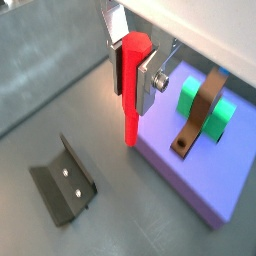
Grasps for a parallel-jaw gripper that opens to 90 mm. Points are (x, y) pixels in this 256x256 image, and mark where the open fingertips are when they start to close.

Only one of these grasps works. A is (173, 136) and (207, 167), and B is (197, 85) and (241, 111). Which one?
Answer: B

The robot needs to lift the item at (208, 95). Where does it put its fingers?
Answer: [[188, 100], [231, 132]]

